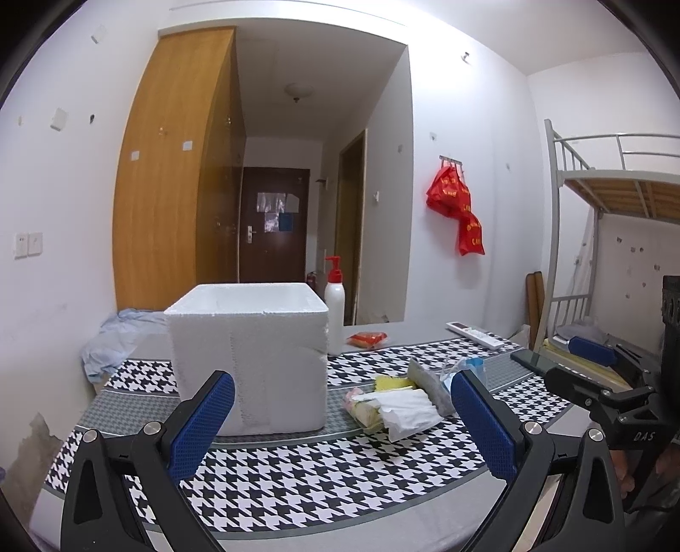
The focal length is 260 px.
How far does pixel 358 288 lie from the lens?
2.394m

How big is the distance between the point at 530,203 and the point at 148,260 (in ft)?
9.744

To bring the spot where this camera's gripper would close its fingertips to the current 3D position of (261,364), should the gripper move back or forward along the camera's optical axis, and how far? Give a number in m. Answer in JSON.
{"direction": "forward", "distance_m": 0.128}

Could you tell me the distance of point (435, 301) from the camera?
1678 millimetres

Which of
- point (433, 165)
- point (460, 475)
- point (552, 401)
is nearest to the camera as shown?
point (460, 475)

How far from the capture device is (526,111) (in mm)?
1629

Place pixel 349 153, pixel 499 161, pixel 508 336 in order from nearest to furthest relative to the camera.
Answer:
pixel 499 161 → pixel 508 336 → pixel 349 153

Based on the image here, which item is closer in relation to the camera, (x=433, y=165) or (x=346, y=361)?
(x=346, y=361)

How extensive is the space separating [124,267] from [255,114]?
2.537m

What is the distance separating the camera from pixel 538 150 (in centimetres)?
176.0

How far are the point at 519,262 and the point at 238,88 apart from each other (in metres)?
3.075

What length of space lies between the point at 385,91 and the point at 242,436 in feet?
7.794

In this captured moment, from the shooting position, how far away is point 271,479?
0.214 m

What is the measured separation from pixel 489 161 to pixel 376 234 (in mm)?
1104

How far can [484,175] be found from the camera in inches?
63.16

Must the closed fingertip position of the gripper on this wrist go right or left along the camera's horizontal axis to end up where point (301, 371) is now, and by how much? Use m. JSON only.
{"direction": "left", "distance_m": 0.044}

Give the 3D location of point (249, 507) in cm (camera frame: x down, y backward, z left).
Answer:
(19.8, -17.3, 8.6)

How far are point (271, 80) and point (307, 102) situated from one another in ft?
1.911

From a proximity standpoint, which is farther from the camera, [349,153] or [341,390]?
[349,153]

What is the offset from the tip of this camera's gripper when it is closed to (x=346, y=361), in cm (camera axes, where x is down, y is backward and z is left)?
(9.5, -37.2, -0.9)

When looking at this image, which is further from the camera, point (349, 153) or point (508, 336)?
point (349, 153)

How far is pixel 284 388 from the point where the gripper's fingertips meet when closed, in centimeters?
17.0

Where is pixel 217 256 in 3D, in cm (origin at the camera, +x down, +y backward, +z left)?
(-33.0, -201.5, 104.4)

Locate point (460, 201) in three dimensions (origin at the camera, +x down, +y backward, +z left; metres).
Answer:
(-0.582, -1.438, -0.741)

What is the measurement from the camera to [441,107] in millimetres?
1391

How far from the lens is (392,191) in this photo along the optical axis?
1.720 metres

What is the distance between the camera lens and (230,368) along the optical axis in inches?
9.80
